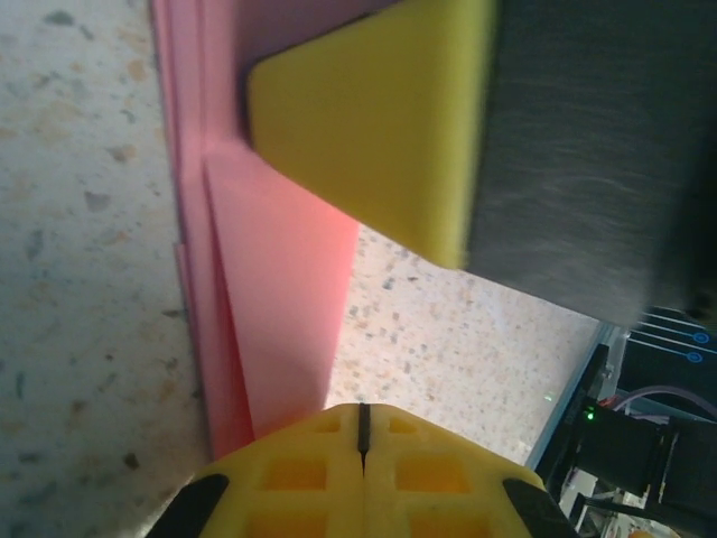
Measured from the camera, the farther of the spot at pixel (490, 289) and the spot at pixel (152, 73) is the spot at pixel (490, 289).
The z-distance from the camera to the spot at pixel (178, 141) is 2.6 in.
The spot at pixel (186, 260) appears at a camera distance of 2.8 in.
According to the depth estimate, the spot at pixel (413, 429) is 3.0 in from the camera.
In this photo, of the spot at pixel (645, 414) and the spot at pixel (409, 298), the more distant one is the spot at pixel (645, 414).
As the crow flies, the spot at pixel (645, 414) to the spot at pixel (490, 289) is 25.2 in.
